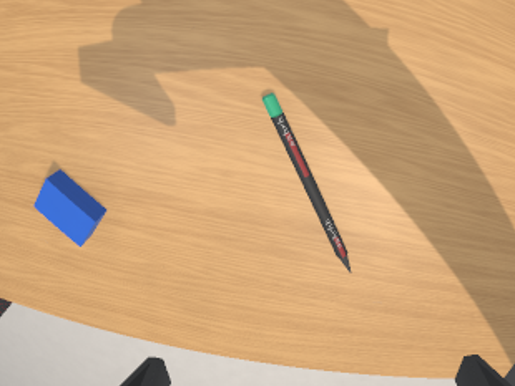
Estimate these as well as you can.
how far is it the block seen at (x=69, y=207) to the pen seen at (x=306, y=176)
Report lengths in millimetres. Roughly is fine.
approximately 155 millimetres
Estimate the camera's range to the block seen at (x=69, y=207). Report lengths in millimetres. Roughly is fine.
approximately 223 millimetres
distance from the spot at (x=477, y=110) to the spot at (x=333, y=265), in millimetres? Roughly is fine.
approximately 139 millimetres
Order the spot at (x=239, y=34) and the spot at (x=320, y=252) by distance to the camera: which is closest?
the spot at (x=239, y=34)
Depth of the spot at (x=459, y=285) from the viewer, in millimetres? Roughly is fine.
approximately 235 millimetres
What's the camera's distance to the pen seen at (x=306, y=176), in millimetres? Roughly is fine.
approximately 209 millimetres
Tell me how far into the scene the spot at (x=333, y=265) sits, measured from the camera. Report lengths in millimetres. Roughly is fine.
approximately 240 millimetres
